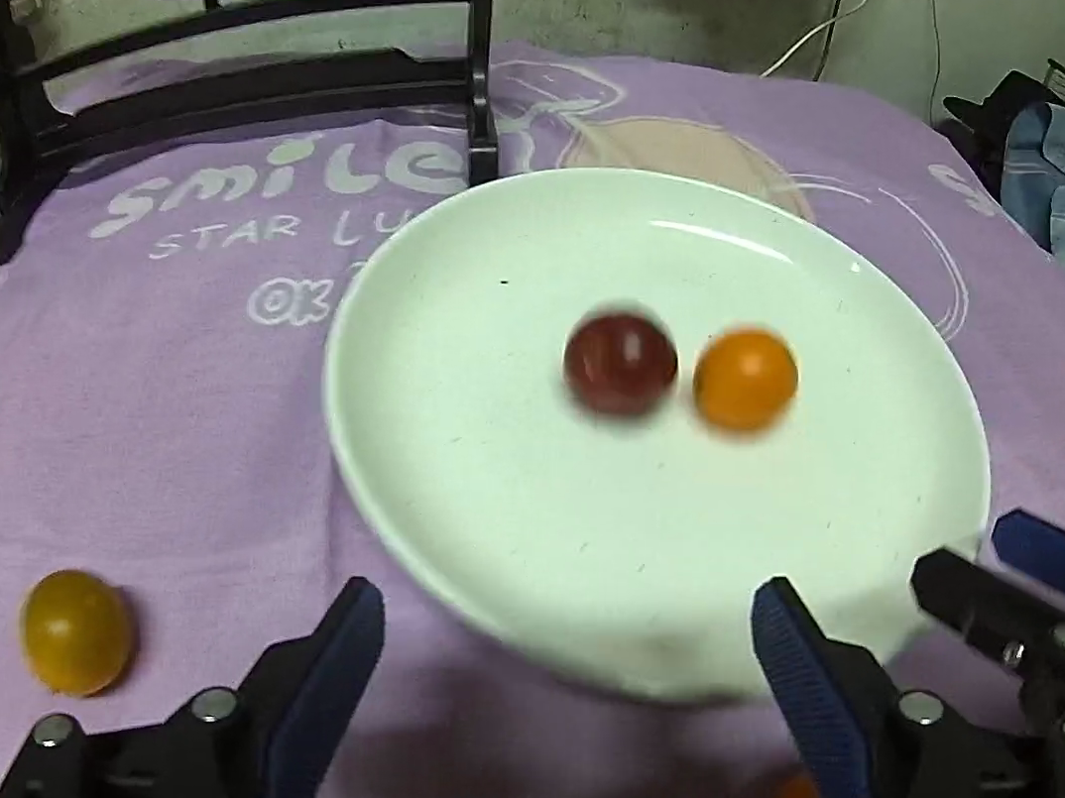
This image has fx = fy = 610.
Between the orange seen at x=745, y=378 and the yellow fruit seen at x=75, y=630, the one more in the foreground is the yellow fruit.
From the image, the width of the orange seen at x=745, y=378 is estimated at 39 millimeters.
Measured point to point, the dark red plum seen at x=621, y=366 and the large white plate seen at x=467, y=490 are 65 millimeters apart.
